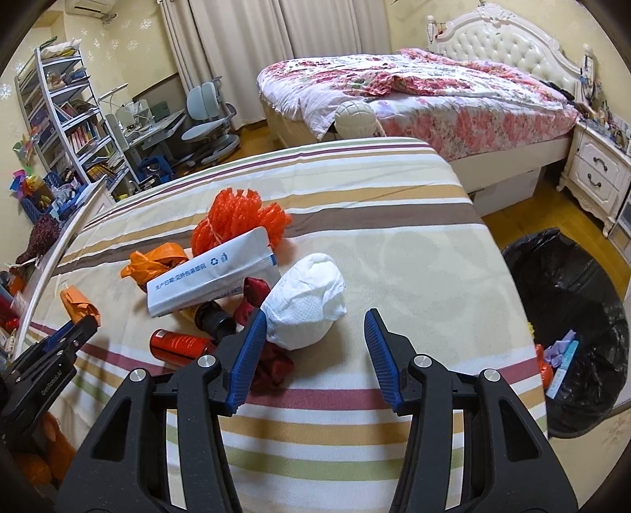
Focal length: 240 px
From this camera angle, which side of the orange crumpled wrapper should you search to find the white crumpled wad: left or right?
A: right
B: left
A
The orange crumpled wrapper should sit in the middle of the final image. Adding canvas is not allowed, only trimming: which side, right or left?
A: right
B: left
A
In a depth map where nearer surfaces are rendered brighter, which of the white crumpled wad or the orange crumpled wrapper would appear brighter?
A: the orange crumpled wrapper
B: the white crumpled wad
B
